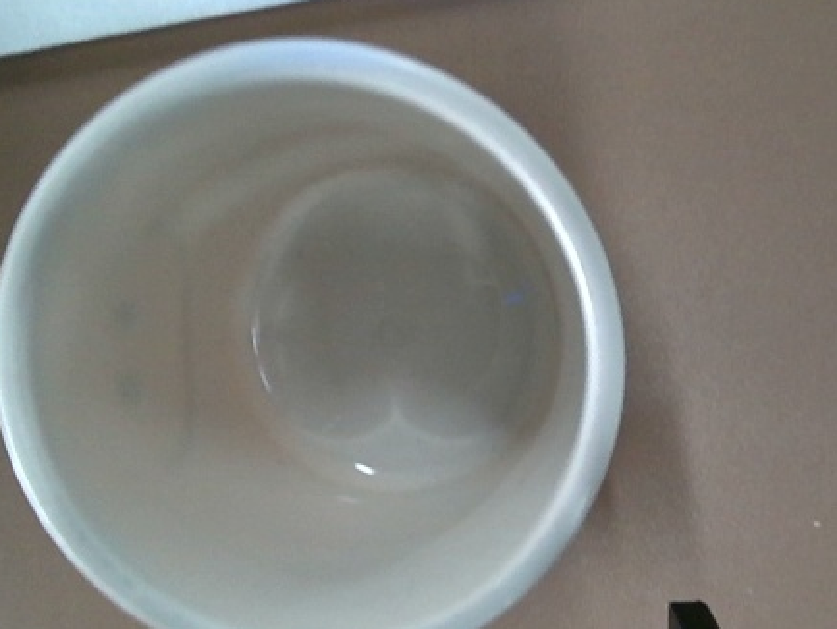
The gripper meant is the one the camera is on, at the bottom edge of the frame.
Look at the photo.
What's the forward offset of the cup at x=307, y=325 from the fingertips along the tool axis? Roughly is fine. 4 cm
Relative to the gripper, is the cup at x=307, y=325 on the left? yep
